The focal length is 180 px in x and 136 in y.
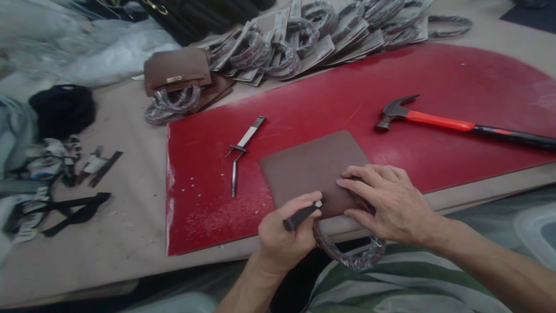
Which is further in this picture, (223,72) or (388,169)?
(223,72)

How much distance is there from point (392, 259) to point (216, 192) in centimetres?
34.5

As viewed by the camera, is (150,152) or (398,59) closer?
(398,59)

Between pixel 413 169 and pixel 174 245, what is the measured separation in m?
0.447

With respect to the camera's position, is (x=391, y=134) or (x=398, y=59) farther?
(x=398, y=59)

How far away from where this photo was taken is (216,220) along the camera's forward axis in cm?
35.1

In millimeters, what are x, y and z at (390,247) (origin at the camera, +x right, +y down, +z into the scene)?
(212, 227, 335)

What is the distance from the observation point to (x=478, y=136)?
246 millimetres

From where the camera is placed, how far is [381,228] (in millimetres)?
222

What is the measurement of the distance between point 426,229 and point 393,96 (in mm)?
291

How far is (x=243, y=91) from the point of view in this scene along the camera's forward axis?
476 millimetres

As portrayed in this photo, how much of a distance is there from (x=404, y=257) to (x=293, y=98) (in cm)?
44.7

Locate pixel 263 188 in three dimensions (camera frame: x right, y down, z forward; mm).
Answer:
(-24, 76, 337)

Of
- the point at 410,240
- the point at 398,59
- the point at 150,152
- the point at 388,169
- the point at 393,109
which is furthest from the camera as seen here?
the point at 150,152

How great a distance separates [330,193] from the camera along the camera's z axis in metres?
0.293

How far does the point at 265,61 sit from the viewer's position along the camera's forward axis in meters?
0.426

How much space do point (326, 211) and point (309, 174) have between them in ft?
0.269

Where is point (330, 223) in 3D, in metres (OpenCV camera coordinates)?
(0.089, 0.146, 0.303)

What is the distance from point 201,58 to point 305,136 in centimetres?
44.0

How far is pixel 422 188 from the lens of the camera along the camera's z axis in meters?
0.251

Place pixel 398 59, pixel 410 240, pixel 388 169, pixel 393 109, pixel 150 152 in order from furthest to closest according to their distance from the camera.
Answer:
pixel 150 152 > pixel 398 59 > pixel 393 109 > pixel 388 169 > pixel 410 240

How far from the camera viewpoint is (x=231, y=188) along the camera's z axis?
1.174 feet

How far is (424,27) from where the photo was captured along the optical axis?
1.082 feet
